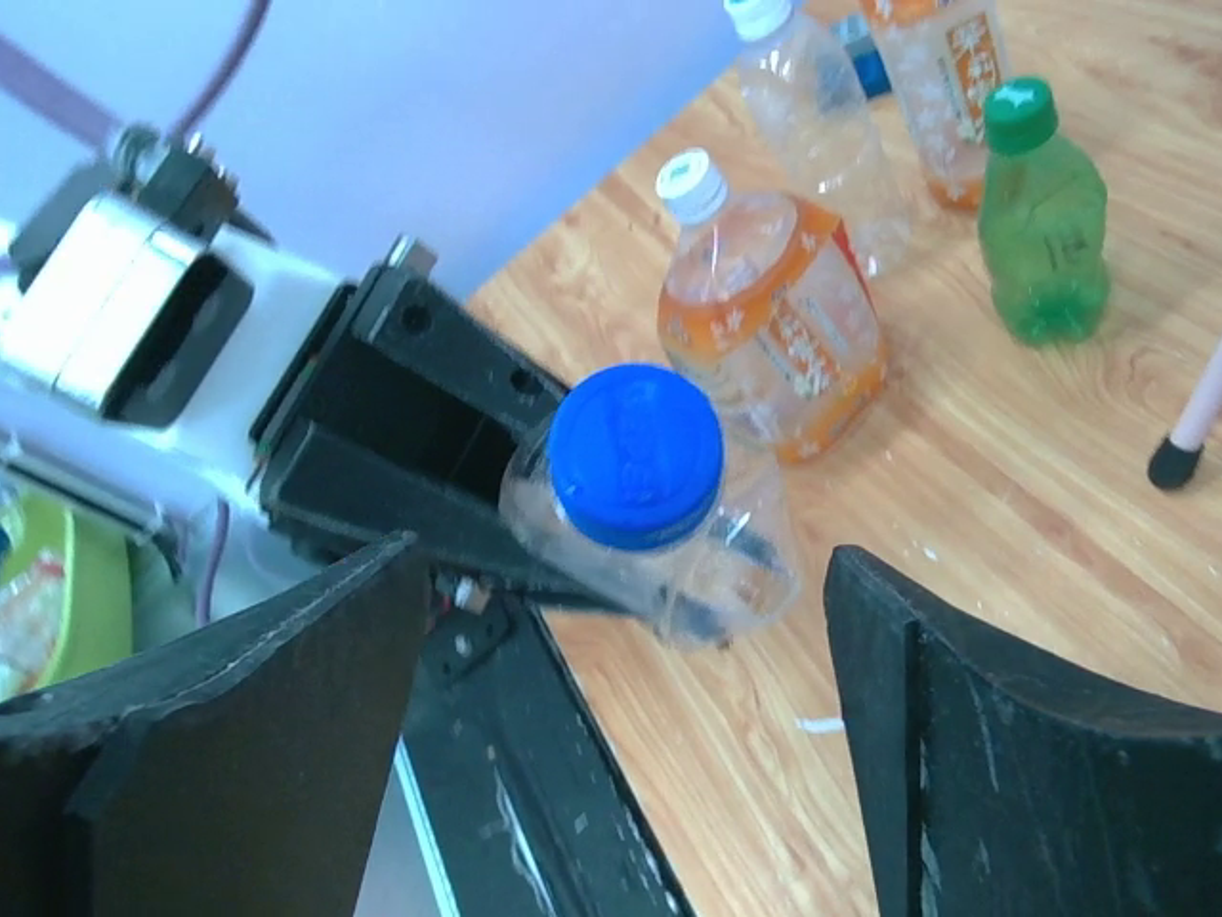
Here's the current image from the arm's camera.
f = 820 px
If the left arm grips the green bottle located at x=1043, y=205 across its width and the right arm grips the blue cap located at x=632, y=444 the same way, which arm's gripper is open narrower, left arm or right arm?
right arm
If a detector's box for the blue cap located at x=632, y=444 landed squarely on the green bottle located at x=1043, y=205, is the box displaced to the right or left of where it belongs?
right
If this image were a map with north pointing down, which of the green bottle located at x=1043, y=205 or the blue cap located at x=632, y=444 would lie further north?
the blue cap
If my eyes are on the green bottle located at x=1043, y=205 and I'm where the camera is, should I glance left or right to spot the blue cap located at x=632, y=444?
left
A shout from the camera bounces off each object. Which of the blue cap located at x=632, y=444 or the green bottle located at x=1043, y=205 sends its echo back slower?
the green bottle
